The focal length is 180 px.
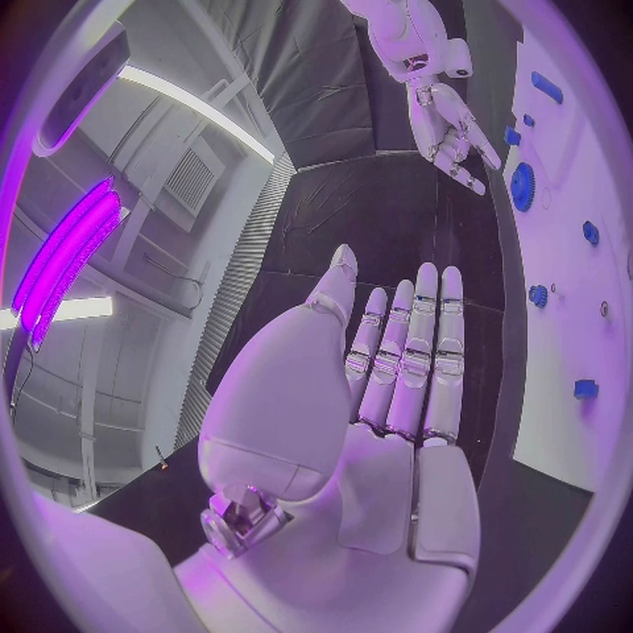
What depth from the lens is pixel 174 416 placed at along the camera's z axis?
3.709 feet

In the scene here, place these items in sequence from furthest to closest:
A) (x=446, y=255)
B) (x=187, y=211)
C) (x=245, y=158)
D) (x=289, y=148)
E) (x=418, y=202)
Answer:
(x=245, y=158) → (x=187, y=211) → (x=289, y=148) → (x=418, y=202) → (x=446, y=255)

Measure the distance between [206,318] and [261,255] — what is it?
0.629 m

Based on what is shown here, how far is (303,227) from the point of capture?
1.021 m

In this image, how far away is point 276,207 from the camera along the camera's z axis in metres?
1.246

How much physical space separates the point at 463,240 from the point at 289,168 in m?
1.428

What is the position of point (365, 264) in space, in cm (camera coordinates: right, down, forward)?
(20.8, -19.1, 76.9)

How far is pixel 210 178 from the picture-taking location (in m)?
1.434

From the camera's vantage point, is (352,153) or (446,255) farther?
(352,153)

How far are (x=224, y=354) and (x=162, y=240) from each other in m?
1.254

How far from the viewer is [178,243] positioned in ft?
4.666

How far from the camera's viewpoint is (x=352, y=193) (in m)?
0.932

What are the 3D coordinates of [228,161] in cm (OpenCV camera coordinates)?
(-103.3, -143.0, 160.3)

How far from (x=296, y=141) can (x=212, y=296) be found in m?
1.157

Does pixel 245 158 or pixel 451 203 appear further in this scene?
pixel 245 158

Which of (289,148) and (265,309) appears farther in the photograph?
(289,148)

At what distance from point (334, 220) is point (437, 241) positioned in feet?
1.752

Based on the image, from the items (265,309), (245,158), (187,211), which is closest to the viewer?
(265,309)

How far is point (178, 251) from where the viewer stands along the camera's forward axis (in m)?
1.433

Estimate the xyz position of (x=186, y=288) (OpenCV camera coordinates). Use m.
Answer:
(-1.268, -0.227, 1.432)

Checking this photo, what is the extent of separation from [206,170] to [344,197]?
1.496 m

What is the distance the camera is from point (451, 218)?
63.0 cm

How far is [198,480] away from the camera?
50.4 centimetres
